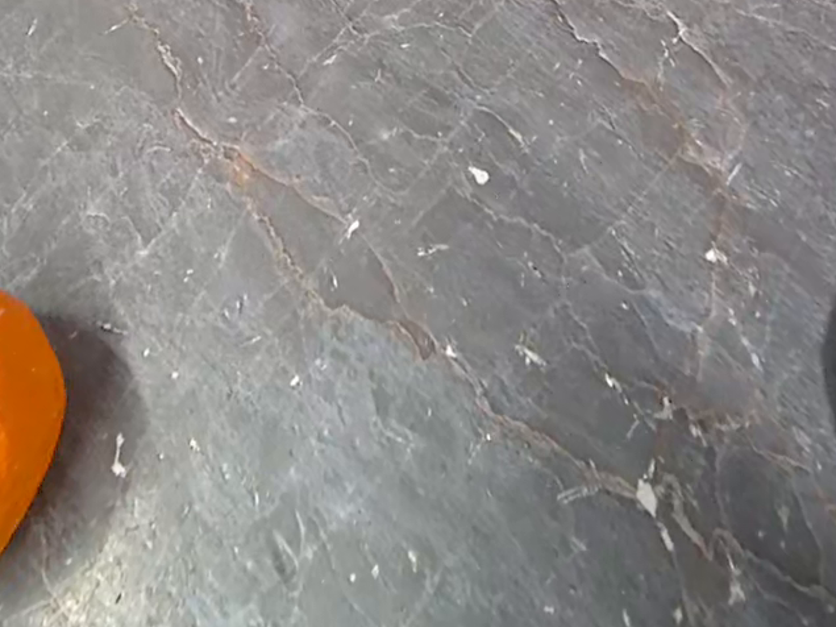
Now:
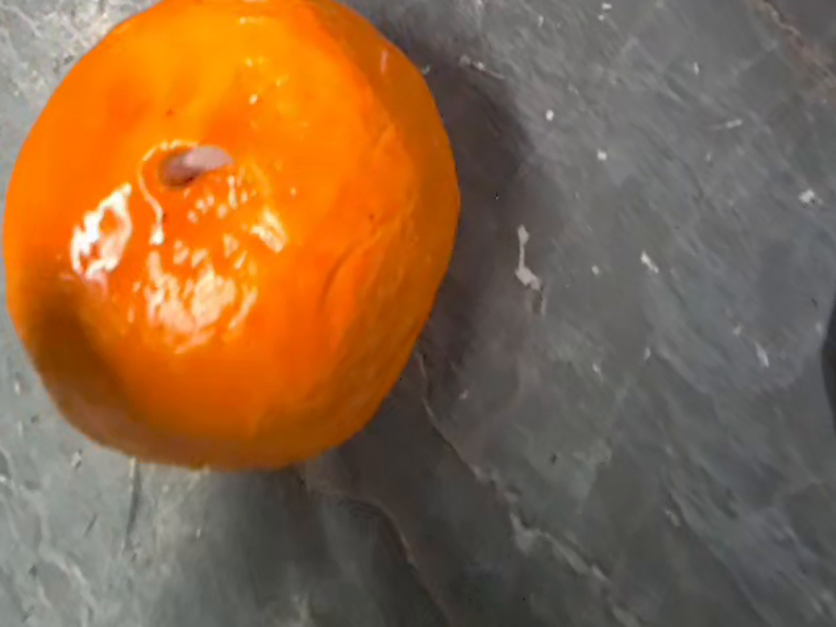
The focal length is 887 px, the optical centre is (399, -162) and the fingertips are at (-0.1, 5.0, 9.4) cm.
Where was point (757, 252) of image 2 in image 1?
[261, 425]
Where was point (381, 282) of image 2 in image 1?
out of view
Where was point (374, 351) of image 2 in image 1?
out of view
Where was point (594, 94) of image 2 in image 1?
[175, 333]
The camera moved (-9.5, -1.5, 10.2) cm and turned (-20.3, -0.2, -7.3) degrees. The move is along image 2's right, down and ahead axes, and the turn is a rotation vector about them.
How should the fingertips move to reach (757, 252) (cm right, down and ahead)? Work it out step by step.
In image 1: (261, 425)
Lens distortion: small
With the camera's turn undone = (261, 425) rotated by (20.3, 0.2, 7.3) degrees = (239, 29)
Parallax in x = 239 - 757 = -518 px
Pixels from centre = 239 - 399 = -160 px
Depth = (focal length * move right - pixels from centre * move ahead) / parallax = (887 * (-9.5) - (-160) * 10.2) / (-518) = (-8426.5 - (-1632)) / (-518) = -6794.5 / (-518) = 13.1 cm
Right of the camera: about 5.3 cm
Down from the camera: about 5.7 cm
Offset = (right, down, depth) - fingertips = (5.3, 5.7, 13.1) - (-0.1, 5.0, 9.4) = (5.4, 0.7, 3.7) cm
Between the fingers? no
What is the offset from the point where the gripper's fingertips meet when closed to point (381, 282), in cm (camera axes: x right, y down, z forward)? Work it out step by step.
In image 1: out of view, so can't triangulate
Estimated depth: about 10.5 cm
Right of the camera: about -0.2 cm
Down from the camera: about 4.9 cm
Offset = (right, down, depth) - fingertips = (-0.2, 4.9, 10.5) - (-0.1, 5.0, 9.4) = (-0.1, -0.1, 1.1) cm
Between the fingers? maybe
